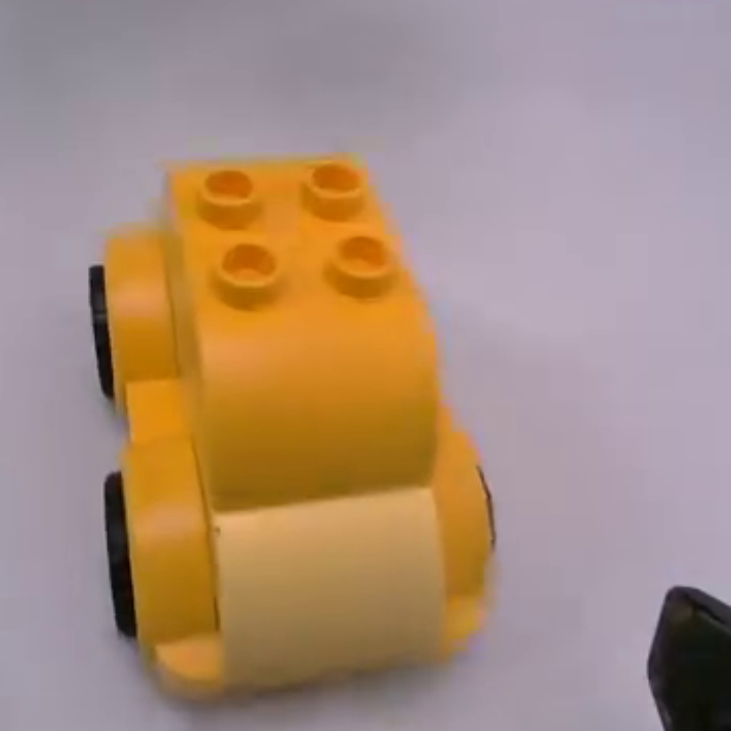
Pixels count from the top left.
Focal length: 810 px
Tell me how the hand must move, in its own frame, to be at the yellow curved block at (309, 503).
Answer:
right 0.7 cm / up 0.1 cm / forward 2.5 cm
